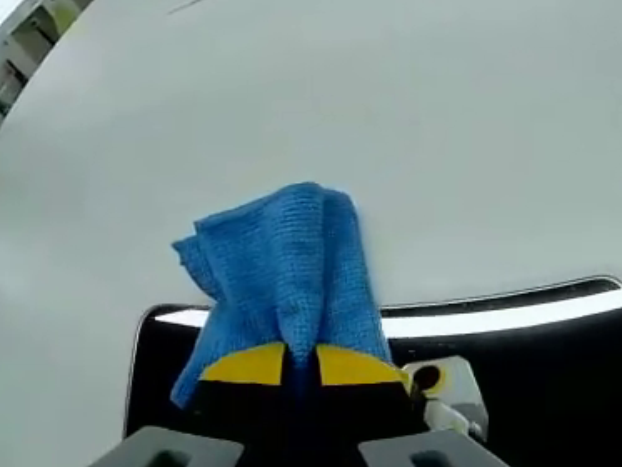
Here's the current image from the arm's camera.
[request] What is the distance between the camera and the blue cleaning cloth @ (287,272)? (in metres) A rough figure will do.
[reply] It's roughly 0.12 metres from the lens.
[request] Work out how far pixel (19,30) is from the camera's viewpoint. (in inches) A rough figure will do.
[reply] About 106 inches from the camera.
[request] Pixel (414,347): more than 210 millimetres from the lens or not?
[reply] no
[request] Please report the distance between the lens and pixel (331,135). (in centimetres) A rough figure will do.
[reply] Maybe 18 centimetres.
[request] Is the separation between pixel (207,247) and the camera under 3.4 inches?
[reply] no
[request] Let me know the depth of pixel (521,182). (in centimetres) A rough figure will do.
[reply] Pixel (521,182) sits about 14 centimetres away.
